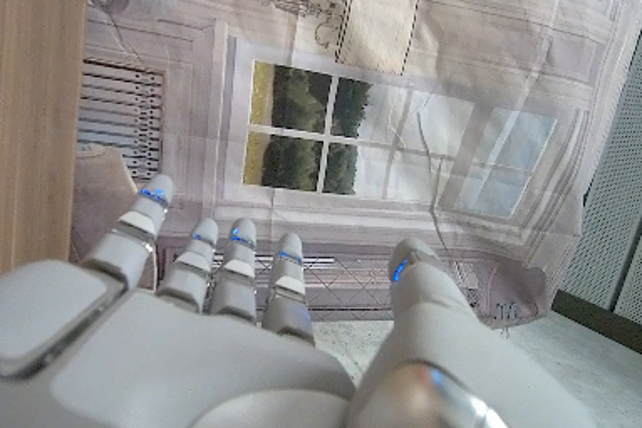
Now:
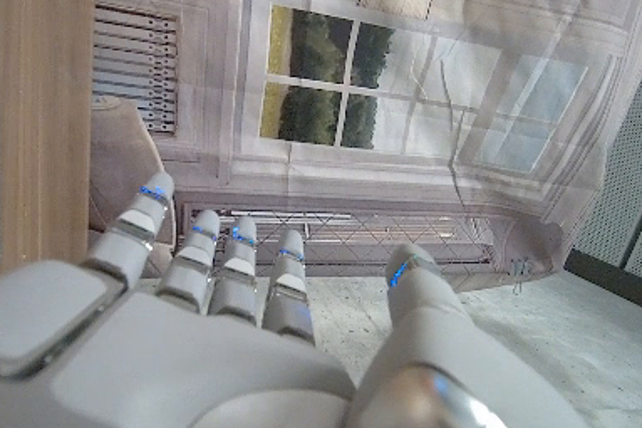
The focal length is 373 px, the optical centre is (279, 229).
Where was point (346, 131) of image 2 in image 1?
[327, 178]
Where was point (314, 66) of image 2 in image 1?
[295, 117]
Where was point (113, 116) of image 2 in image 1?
[98, 163]
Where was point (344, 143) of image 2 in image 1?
[326, 189]
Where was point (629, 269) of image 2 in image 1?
[619, 312]
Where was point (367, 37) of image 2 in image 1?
[346, 91]
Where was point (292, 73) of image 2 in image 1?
[274, 123]
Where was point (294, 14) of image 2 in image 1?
[275, 69]
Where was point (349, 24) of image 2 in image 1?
[329, 79]
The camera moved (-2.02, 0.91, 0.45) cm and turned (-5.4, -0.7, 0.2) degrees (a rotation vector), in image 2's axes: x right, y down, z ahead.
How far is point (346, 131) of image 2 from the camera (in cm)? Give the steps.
Match in image 1: (327, 178)
Lens distortion: small, but non-square pixels can throw off triangulation
Depth ≈ 58.5 cm
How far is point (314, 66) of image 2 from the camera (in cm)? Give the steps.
Match in image 1: (295, 117)
Lens distortion: small, but non-square pixels can throw off triangulation
Depth ≈ 53.8 cm
